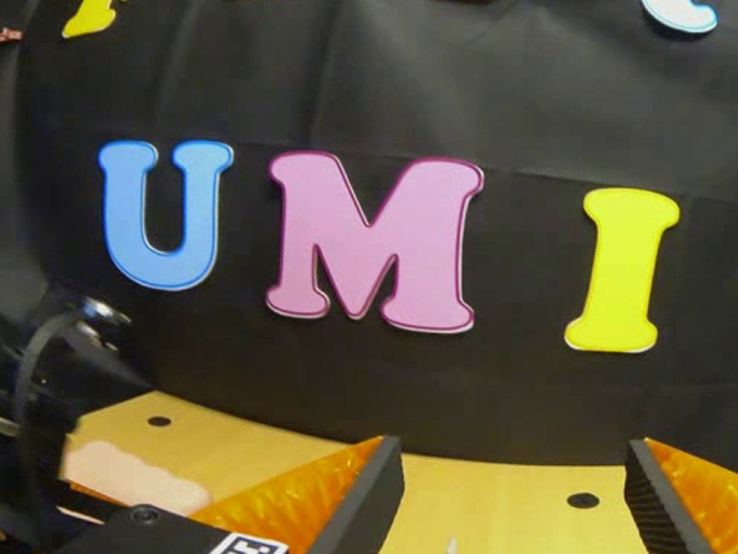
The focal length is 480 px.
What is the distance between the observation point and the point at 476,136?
27.33 inches

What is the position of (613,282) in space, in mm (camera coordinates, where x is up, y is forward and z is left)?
(-15, 669, -382)

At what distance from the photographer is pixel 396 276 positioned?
0.757 meters

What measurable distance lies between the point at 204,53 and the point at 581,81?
701mm

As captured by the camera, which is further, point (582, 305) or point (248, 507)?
point (582, 305)

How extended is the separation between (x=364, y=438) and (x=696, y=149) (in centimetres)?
86.1

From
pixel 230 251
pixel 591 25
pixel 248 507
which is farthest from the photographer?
pixel 230 251

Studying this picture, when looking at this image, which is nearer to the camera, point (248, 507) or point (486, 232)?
point (248, 507)

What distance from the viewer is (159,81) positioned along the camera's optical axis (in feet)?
2.604

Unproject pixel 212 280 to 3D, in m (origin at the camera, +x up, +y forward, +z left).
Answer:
(-0.013, 0.852, 0.297)

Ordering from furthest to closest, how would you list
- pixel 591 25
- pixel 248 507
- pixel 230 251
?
pixel 230 251 → pixel 591 25 → pixel 248 507

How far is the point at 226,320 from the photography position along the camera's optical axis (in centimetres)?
87.1

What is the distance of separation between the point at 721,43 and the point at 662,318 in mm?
592

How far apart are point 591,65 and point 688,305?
0.494m

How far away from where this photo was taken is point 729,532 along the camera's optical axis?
6.6 centimetres

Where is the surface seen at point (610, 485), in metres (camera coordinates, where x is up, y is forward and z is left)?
(-0.439, 0.682, -0.391)

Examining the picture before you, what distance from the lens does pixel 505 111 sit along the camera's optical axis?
0.678 m

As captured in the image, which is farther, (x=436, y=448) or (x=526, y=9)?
(x=436, y=448)

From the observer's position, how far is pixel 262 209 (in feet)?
2.604

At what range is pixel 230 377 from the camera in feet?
3.087

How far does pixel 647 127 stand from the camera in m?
0.621

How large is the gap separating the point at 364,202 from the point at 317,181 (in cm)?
9.0

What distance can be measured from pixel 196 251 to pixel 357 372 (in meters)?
0.379
